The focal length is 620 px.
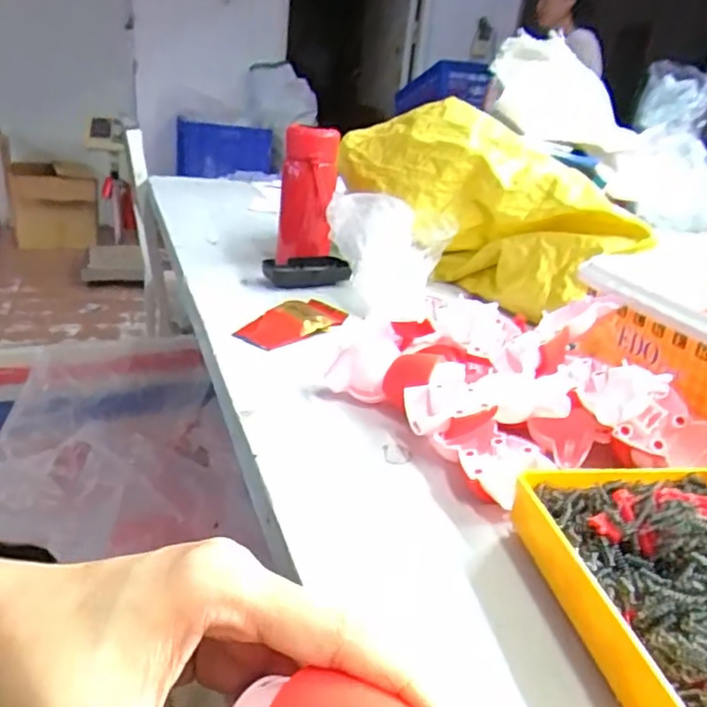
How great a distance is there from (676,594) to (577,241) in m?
0.51

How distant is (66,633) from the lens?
174 millimetres

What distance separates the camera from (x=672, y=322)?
44.7 cm

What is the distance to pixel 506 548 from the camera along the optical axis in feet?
1.18

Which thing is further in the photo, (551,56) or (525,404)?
(551,56)

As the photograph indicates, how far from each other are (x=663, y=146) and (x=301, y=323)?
1.28 meters

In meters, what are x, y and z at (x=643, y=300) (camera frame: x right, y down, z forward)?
(0.222, -0.041, 0.479)

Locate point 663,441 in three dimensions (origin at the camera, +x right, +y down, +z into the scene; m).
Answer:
(0.209, 0.059, 0.420)

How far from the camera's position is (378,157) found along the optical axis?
844 millimetres

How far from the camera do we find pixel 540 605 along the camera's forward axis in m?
0.32

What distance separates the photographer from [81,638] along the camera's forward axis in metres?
0.17

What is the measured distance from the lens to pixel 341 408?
496 millimetres

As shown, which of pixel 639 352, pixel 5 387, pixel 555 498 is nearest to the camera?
pixel 555 498

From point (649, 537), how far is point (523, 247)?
47.2 cm

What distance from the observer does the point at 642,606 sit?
280 mm

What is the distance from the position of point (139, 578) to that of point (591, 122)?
154.2 cm

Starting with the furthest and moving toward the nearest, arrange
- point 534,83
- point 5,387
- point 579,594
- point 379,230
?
1. point 534,83
2. point 5,387
3. point 379,230
4. point 579,594

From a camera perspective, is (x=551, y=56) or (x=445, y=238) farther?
(x=551, y=56)

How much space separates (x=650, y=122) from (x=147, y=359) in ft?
4.39

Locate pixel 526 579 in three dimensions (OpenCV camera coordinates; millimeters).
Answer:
(94, 123, 339)

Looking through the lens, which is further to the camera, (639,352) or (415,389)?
(639,352)

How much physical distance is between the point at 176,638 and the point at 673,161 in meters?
1.65

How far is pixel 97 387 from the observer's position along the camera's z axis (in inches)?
50.58
